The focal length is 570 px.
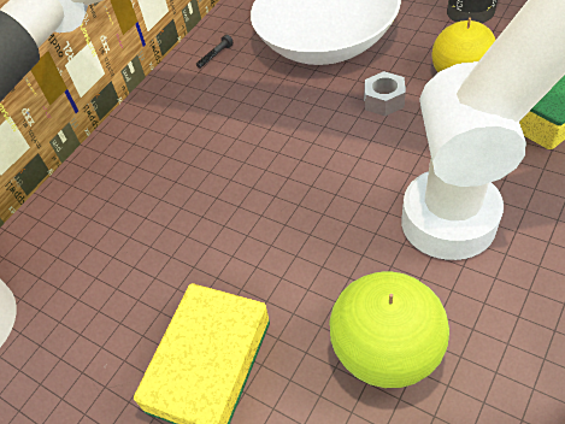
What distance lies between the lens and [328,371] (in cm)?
43.0

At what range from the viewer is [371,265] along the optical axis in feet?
1.59

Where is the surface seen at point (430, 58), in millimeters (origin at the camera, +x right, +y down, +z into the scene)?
(157, -164, 640)

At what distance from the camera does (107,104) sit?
31.97 inches

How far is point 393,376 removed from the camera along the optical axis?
37.6cm

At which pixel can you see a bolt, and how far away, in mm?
(223, 45), 682 mm

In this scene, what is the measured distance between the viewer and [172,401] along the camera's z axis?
15.51 inches

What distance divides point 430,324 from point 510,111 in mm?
142

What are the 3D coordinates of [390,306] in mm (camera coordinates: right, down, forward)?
(70, 62, 377)

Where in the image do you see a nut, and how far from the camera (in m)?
(384, 86), 0.606 m

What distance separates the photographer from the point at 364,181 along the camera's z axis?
543mm

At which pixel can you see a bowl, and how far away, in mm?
(325, 12), 701 mm

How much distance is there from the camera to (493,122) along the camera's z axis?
37.3 centimetres

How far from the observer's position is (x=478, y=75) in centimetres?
37.6
